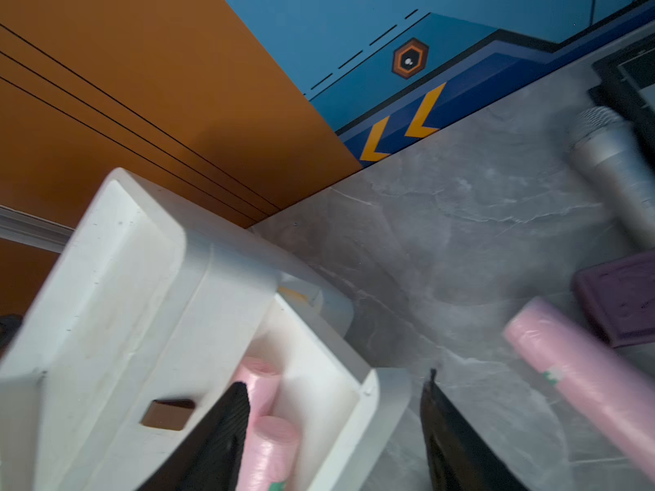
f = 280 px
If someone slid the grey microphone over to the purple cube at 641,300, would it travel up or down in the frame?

down

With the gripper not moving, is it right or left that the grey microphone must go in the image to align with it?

left

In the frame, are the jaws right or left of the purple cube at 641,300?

left

